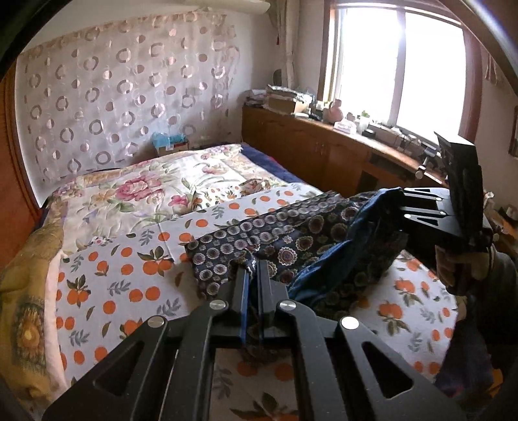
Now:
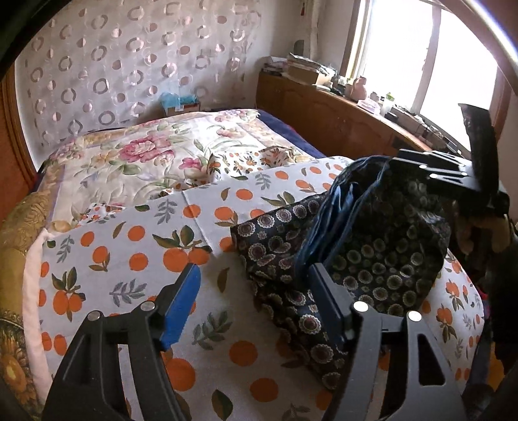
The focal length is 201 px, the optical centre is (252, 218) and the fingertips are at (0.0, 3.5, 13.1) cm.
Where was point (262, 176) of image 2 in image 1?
[217, 208]
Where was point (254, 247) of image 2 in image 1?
[196, 255]
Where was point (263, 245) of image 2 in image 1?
[203, 254]
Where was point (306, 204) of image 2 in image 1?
[240, 225]
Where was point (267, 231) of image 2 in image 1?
[206, 244]
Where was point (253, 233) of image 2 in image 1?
[196, 247]
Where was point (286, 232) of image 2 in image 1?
[221, 244]
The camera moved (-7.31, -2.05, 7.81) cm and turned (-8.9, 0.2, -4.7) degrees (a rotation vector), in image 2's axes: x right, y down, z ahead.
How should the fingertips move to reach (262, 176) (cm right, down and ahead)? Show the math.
In image 1: (217, 208)
Lens distortion: small
Corrected for the turn = (217, 208) rotated by (8.9, -0.2, 4.7) degrees = (218, 173)
Parallax in x = 218 - 262 = -44 px
Pixels from centre = 218 - 252 = -34 px
Depth = (focal length * move right - pixels from centre * move ahead) / parallax = (201 * (-7.31) - (-34) * 7.81) / (-44) = (-1469.31 - (-265.54)) / (-44) = -1203.77 / (-44) = 27.4 cm
Right of the camera = (x - centre x) * depth / focal length = (262 - 252) * 27.4 / 201 = 1.4 cm
Down from the camera = (y - centre y) * depth / focal length = (176 - 218) * 27.4 / 201 = -5.7 cm
Offset = (right, down, depth) - fingertips = (1.4, -5.7, 27.4) - (0.0, 3.5, 13.1) = (1.4, -9.2, 14.3) cm
Between the fingers? no
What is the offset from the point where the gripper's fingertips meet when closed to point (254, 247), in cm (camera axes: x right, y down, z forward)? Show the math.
In image 1: (196, 255)
Lens distortion: small
Corrected for the turn = (196, 255) rotated by (8.9, -0.2, 4.7) degrees = (195, 219)
Parallax in x = 195 - 254 = -59 px
Pixels from centre = 195 - 252 = -57 px
Depth = (focal length * move right - pixels from centre * move ahead) / parallax = (201 * (-7.31) - (-57) * 7.81) / (-59) = (-1469.31 - (-445.17)) / (-59) = -1024.14 / (-59) = 17.4 cm
Right of the camera = (x - centre x) * depth / focal length = (254 - 252) * 17.4 / 201 = 0.2 cm
Down from the camera = (y - centre y) * depth / focal length = (247 - 218) * 17.4 / 201 = 2.5 cm
Offset = (right, down, depth) - fingertips = (0.2, 2.5, 17.4) - (0.0, 3.5, 13.1) = (0.2, -1.0, 4.3) cm
Between the fingers? no
